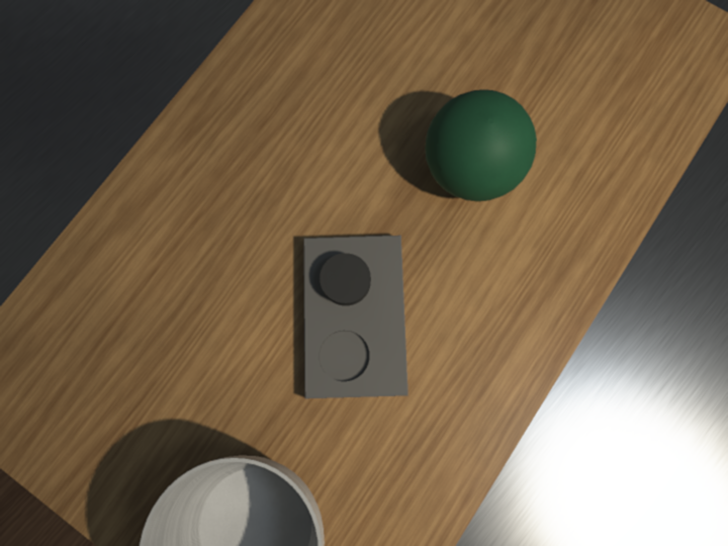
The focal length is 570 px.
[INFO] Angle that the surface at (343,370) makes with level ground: 0 deg
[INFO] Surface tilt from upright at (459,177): 25 deg
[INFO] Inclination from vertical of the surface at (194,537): 19 deg
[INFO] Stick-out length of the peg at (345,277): 0.4 inches
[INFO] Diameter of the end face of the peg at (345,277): 1.2 inches
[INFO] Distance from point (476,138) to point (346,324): 5.2 inches
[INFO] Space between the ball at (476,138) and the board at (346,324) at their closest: 1.5 inches
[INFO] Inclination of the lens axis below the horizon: 78 deg
